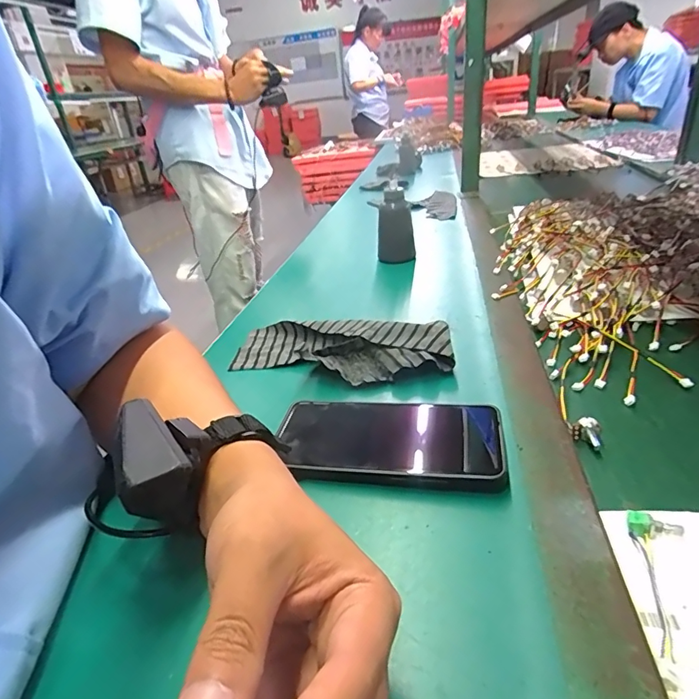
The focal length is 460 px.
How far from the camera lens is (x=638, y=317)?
49.0 cm

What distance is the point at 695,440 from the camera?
339mm

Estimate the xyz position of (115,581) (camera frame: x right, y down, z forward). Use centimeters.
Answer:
(-13.3, 13.1, 26.1)

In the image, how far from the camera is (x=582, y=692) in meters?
0.194

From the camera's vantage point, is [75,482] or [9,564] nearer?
[9,564]

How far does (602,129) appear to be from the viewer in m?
2.020

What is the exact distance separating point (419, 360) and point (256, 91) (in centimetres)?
106.3

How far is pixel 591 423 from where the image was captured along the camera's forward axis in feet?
1.127

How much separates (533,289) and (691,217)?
0.803 ft

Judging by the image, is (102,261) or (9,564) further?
(102,261)

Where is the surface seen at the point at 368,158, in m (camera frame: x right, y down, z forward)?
(0.099, -0.989, 2.383)

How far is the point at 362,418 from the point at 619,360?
0.257 meters

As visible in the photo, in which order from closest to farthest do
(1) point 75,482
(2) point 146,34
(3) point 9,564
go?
(3) point 9,564, (1) point 75,482, (2) point 146,34

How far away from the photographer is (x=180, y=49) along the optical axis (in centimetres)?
119.3

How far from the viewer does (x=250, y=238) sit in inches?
54.80

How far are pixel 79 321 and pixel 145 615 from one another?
18.2 cm

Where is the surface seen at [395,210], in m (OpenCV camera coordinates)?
(0.068, -0.205, 0.678)

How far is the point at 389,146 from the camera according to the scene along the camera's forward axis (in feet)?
7.474

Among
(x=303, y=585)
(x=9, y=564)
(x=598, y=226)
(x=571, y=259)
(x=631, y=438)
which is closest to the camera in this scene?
(x=303, y=585)

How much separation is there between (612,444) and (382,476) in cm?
18.0

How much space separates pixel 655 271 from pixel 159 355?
0.519 meters

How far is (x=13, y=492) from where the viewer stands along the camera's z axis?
0.821ft

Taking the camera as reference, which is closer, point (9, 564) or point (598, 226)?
point (9, 564)
